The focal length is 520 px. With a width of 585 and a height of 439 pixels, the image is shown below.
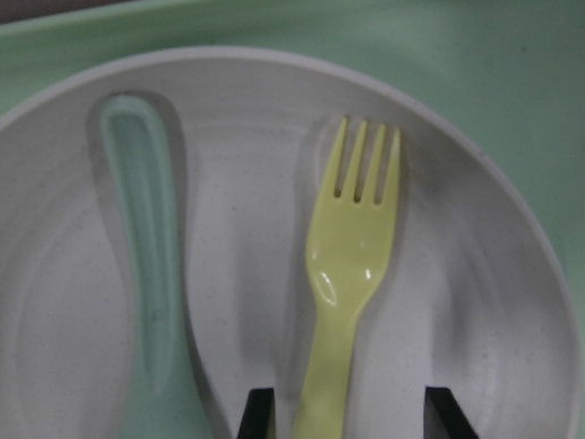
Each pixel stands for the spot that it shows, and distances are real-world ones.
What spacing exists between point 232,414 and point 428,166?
10.0cm

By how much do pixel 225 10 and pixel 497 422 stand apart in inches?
6.18

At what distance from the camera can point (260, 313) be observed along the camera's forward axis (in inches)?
6.48

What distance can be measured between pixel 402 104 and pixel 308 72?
0.083 ft

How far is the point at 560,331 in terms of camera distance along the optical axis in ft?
0.487

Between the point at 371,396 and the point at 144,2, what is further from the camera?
the point at 371,396

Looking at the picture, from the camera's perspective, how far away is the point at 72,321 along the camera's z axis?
0.163m

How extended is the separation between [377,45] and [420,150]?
0.114 ft

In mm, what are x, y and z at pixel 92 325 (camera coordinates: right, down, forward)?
(-62, 33, 163)

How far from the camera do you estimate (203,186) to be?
0.157 metres

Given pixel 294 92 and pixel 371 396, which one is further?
pixel 371 396

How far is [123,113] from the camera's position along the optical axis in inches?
5.57

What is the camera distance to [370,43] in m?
0.154

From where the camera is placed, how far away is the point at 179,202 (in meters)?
0.158

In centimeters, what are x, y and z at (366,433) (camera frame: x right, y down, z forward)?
(2.5, 7.2, 17.3)

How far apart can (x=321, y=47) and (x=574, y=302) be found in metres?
0.116

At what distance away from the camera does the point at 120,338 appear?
16.4cm

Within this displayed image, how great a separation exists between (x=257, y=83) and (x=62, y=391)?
0.113 metres

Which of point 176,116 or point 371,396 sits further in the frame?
point 371,396

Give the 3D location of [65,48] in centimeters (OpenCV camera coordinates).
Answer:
(-6.4, -4.8, 15.1)

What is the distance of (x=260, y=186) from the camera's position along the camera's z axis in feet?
0.519
